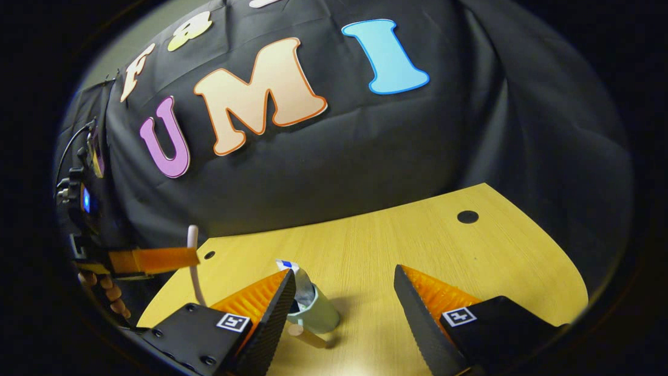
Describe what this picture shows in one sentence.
A wide-angle view past two black and orange gripper fingers shows a cup holding a tube-like item on a light wooden table, in front of a black cloth with large colourful letters on it.
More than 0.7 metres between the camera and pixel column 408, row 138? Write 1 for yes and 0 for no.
0
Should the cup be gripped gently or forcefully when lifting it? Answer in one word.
Gently
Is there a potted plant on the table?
No, there isn't.
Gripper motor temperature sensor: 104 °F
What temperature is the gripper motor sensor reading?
104 °F
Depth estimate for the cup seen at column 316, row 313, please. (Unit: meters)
Approx. 0.208 metres
